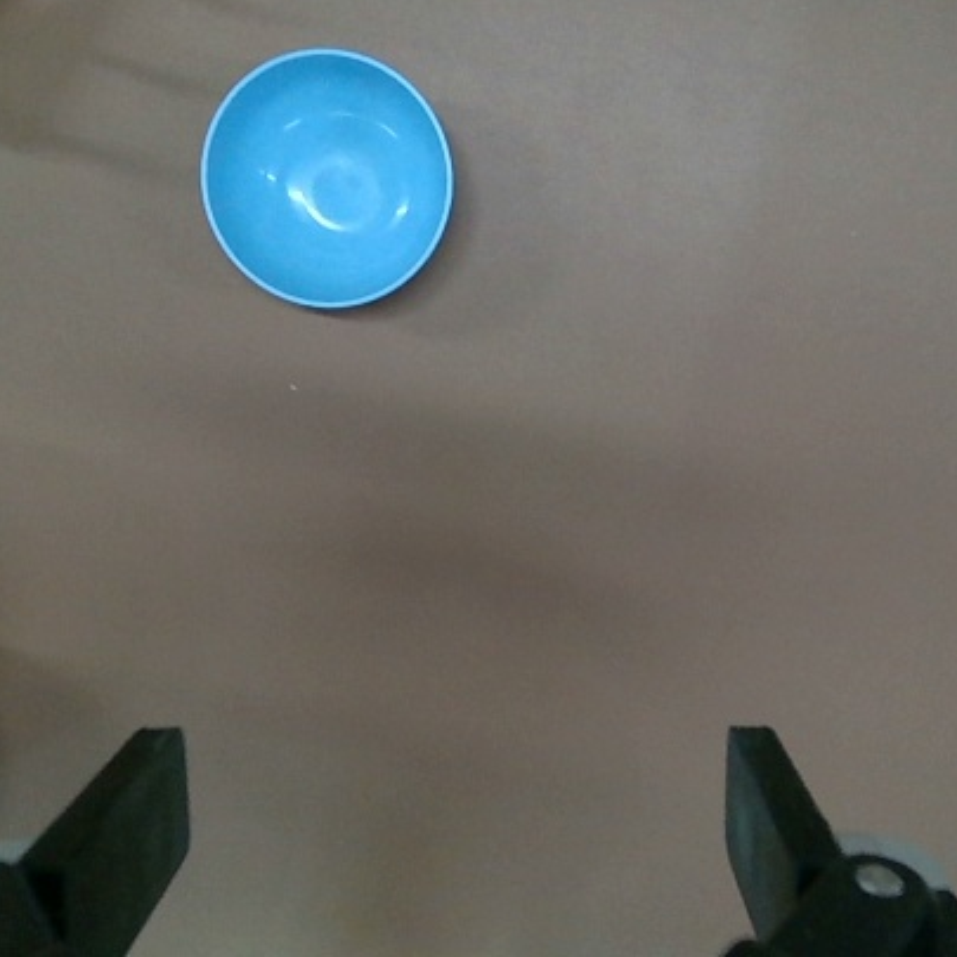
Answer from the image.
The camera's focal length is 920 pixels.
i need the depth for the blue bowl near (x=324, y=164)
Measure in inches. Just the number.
20.4
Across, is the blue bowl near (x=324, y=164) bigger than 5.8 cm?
yes
